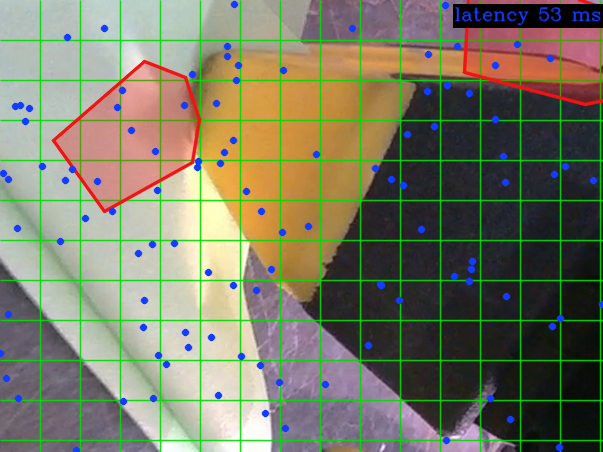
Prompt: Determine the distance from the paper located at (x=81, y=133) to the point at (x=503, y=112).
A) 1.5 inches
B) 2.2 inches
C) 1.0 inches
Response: B

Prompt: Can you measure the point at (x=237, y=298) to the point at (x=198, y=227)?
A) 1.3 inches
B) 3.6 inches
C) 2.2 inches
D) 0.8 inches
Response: D

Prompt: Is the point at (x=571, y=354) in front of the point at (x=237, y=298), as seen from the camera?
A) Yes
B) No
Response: A

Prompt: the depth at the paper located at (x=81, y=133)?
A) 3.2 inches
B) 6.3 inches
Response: A

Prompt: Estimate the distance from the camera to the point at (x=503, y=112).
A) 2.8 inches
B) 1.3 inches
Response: A

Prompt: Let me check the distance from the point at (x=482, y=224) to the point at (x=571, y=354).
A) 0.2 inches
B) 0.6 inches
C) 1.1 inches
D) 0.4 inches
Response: C

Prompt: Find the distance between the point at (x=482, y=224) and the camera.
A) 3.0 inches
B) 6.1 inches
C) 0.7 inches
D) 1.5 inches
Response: A

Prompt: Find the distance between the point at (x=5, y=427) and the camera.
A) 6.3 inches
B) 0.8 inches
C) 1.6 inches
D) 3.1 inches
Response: D

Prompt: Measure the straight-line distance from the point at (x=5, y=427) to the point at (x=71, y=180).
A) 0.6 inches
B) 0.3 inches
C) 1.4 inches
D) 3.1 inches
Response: C

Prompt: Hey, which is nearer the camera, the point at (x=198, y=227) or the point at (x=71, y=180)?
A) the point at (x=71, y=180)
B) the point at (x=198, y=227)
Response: A

